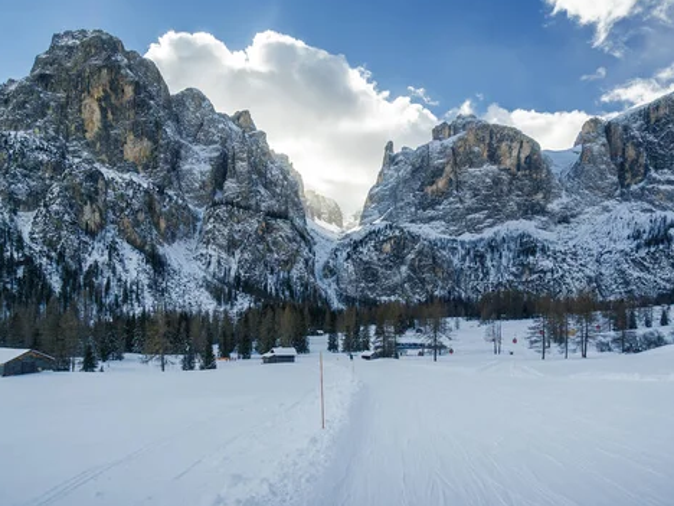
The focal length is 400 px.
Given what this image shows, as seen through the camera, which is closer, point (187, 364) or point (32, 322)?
point (187, 364)

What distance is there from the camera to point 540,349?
236ft

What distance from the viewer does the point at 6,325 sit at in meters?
71.9

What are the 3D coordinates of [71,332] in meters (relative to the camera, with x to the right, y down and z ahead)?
(-45.33, 13.53, 66.65)

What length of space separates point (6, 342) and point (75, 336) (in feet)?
37.9

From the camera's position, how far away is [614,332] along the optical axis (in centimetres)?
7958

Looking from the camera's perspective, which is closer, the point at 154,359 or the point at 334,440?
the point at 334,440

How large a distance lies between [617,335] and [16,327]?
107m

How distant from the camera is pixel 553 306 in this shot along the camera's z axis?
71467 mm

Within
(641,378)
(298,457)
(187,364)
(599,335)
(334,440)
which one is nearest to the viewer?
(298,457)

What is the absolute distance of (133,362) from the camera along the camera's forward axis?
71.7m

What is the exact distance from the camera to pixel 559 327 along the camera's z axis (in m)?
63.4

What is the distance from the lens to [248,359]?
256ft

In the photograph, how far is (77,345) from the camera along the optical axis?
7254 cm

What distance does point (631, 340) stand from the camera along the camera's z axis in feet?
203

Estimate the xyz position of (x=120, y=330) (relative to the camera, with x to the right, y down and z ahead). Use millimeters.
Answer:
(-43372, 15577, 78302)

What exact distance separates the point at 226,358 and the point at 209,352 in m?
17.7

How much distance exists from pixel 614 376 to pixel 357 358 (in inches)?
1996

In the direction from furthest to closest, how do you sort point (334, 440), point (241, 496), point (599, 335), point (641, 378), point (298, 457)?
point (599, 335) > point (641, 378) > point (334, 440) > point (298, 457) > point (241, 496)

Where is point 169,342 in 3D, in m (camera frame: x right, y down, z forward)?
(-30.04, 15.98, 70.06)

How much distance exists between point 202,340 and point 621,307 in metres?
78.8

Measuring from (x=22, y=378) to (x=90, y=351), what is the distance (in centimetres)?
1423

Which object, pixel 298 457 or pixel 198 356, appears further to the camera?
pixel 198 356
